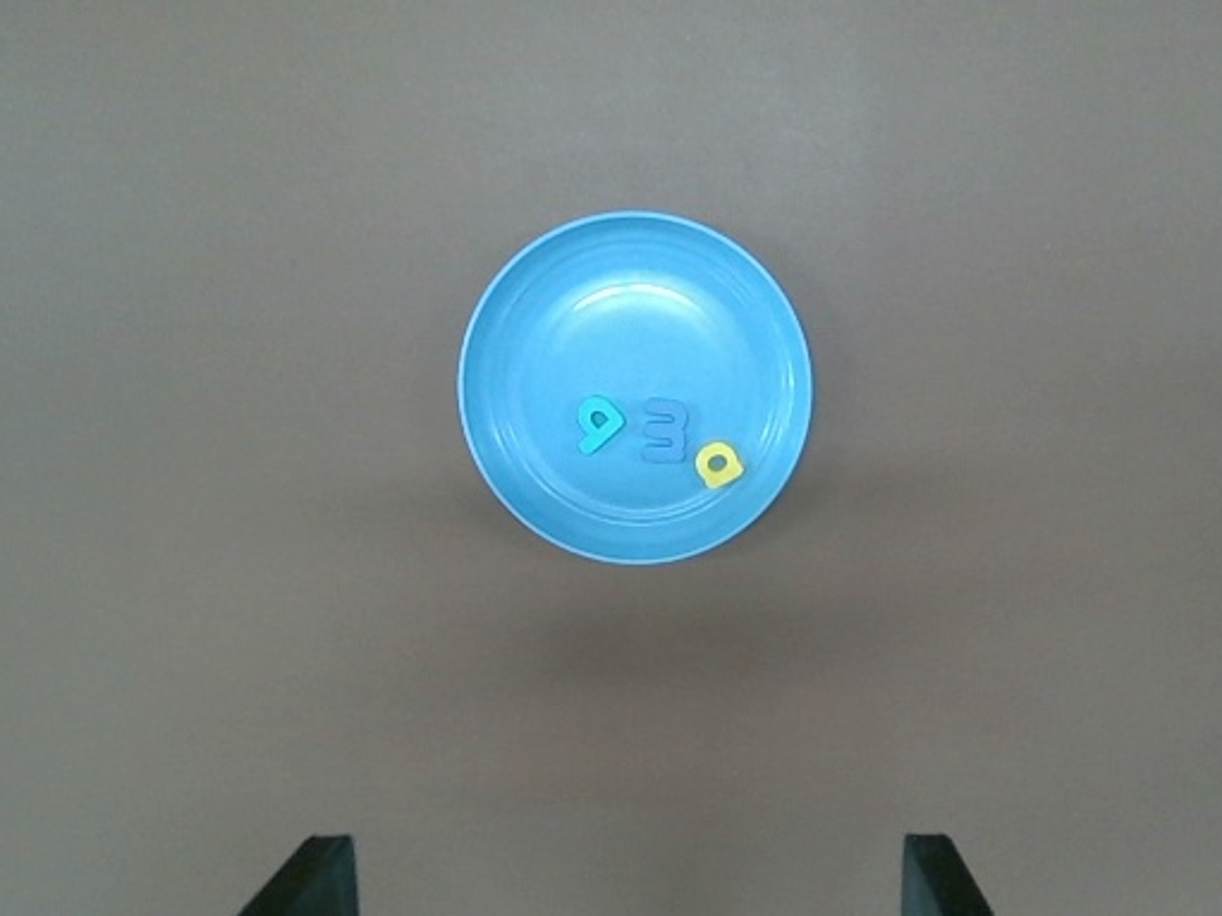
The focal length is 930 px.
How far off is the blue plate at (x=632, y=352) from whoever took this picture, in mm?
532 millimetres.
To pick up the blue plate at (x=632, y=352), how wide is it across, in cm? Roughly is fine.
Around 20 centimetres across.
